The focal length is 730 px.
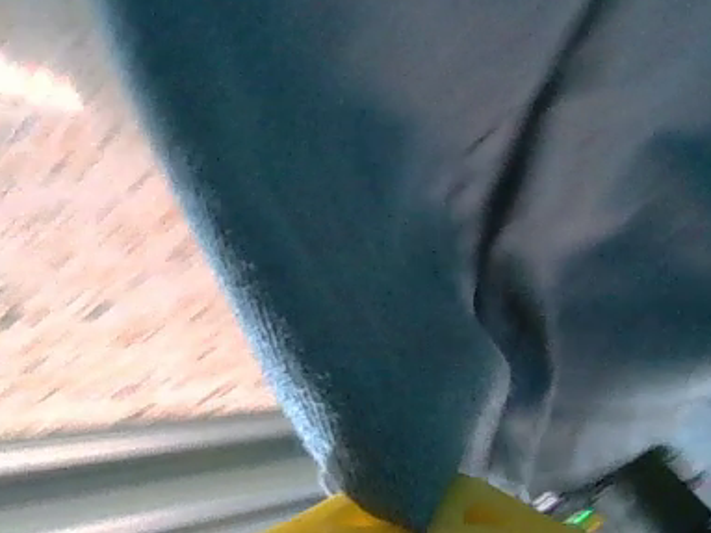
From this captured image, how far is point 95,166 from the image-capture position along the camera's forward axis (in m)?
0.129

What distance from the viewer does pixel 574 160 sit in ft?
0.629

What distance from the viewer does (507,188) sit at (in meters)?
0.185

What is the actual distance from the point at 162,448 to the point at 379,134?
0.102 meters

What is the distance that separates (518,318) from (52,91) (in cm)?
14.1

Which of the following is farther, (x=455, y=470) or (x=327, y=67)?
(x=327, y=67)

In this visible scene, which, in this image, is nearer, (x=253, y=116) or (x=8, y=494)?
(x=253, y=116)

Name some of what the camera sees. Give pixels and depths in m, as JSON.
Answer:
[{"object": "cloth", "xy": [429, 162], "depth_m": 0.163}]

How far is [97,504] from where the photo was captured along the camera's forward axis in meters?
0.191

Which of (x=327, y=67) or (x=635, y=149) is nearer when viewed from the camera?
(x=327, y=67)

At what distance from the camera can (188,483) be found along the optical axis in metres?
0.209

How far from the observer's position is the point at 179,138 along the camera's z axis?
0.109 metres

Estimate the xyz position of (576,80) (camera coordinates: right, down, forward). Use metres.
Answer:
(0.055, -0.046, 0.176)

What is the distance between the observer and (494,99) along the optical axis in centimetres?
16.5

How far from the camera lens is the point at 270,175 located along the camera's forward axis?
11.5cm

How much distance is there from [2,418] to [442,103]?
0.114 meters

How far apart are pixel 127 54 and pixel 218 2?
1.6 cm

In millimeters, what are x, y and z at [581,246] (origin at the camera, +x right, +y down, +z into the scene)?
(68, -6, 211)
